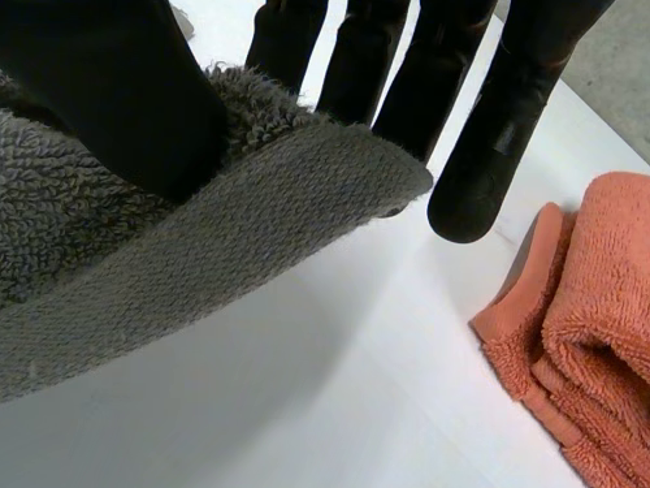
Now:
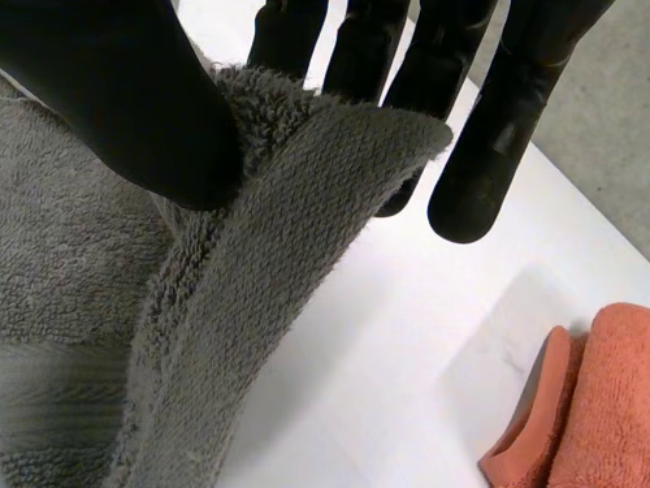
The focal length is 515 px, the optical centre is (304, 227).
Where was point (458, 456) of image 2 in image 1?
[447, 316]
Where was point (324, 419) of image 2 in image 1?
[301, 273]
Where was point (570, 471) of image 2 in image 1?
[565, 312]
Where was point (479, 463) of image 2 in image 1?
[470, 323]
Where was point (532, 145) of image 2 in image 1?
hidden
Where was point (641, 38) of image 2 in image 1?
out of view
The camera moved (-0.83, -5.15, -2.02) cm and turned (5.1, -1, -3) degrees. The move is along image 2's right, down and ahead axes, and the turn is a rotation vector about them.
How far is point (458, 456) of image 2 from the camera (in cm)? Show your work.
In image 1: (447, 316)
Lens distortion: small
With the camera's turn undone = (447, 316) rotated by (-5.1, 1, 3) degrees = (454, 372)
Shift in y = 372 - 456 = -84 px
Pixels from centre = 372 - 227 = 145 px
Depth = (focal length × move down - pixels from centre × move ahead) / shift = (515 × (-5.15) - 145 × (-2.02)) / (-84) = (-2652.25 - (-292.9)) / (-84) = -2359.35 / (-84) = 28.1 cm
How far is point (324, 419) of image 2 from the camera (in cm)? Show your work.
In image 1: (301, 273)
Lens distortion: small
With the camera's turn undone = (301, 273) rotated by (-5.1, 1, 3) degrees = (306, 320)
Shift in y = 320 - 419 = -99 px
Pixels from centre = 320 - 227 = 93 px
Depth = (focal length × move down - pixels from centre × move ahead) / shift = (515 × (-5.15) - 93 × (-2.02)) / (-99) = (-2652.25 - (-187.86)) / (-99) = -2464.39 / (-99) = 24.9 cm
